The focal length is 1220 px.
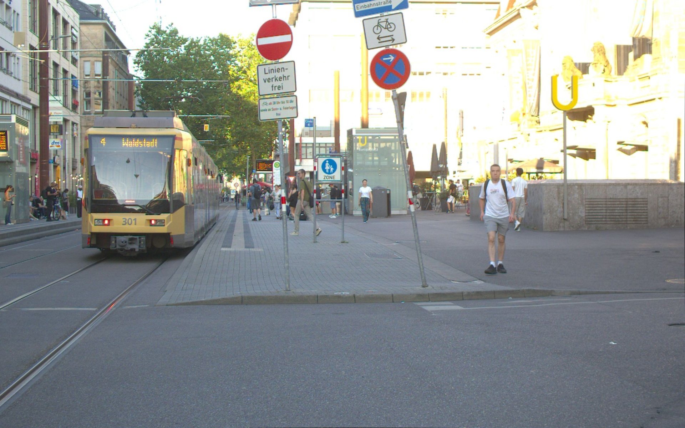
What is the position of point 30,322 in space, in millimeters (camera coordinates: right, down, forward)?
(-3665, 1323, 14443)

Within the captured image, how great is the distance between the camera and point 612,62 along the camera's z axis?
2671 inches

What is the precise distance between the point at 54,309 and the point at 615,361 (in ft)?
26.0

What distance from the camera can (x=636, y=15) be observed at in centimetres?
6706

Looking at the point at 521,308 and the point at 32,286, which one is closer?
the point at 521,308

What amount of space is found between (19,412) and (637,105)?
62586 millimetres

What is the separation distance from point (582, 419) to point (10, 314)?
30.4ft

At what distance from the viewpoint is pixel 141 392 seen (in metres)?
9.29

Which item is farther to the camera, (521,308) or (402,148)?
(402,148)

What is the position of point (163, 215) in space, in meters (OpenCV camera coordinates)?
(-3.84, 0.12, 26.64)

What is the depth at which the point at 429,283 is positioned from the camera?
1907cm

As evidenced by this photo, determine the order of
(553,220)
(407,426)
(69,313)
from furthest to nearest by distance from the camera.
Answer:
1. (553,220)
2. (69,313)
3. (407,426)

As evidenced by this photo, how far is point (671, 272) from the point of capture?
21.4 meters

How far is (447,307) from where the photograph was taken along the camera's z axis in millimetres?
15615

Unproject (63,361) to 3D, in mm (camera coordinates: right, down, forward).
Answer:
(-2511, 1373, 11100)

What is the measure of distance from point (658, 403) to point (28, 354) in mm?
5993

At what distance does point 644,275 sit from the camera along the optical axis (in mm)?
20827

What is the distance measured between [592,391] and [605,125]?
65508mm

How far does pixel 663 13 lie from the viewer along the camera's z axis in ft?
209

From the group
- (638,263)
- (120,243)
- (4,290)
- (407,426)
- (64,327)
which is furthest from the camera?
(120,243)

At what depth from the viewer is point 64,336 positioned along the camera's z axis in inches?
516

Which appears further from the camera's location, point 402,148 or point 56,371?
point 402,148

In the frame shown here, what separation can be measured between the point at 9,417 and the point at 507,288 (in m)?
10.3
